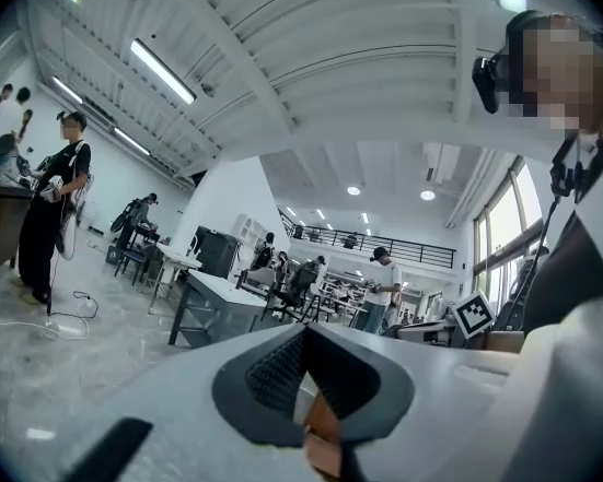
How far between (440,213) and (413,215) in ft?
3.674

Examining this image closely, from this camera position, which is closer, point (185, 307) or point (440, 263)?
point (185, 307)

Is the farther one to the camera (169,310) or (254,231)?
(254,231)

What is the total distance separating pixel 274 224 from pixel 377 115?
427.7 cm

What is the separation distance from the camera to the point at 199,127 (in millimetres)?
2323

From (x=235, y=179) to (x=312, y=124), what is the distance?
2.515m

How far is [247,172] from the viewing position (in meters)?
3.927

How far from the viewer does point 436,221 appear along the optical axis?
5.477m

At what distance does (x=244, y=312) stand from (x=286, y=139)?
2.046 m

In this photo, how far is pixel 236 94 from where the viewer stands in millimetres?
1632

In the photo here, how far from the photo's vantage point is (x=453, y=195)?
4.431 metres

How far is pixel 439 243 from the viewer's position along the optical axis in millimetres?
5292

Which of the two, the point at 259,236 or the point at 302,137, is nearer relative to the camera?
the point at 302,137

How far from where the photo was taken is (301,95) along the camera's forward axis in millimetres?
1498

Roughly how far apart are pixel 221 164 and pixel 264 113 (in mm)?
1287

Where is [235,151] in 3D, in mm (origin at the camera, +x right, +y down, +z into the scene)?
(-1121, -1538, 2524)

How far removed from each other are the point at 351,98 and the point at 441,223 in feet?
21.130

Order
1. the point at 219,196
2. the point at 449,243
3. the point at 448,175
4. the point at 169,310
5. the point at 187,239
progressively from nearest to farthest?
1. the point at 169,310
2. the point at 187,239
3. the point at 219,196
4. the point at 448,175
5. the point at 449,243

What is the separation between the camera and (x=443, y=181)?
4.420 meters

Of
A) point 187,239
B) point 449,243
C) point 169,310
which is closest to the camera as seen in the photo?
point 169,310

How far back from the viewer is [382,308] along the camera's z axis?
193.3cm

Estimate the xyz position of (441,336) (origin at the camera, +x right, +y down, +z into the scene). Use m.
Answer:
(0.278, 0.189, 0.243)

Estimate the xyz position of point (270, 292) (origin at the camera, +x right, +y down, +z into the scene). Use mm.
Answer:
(-408, 688, 2134)
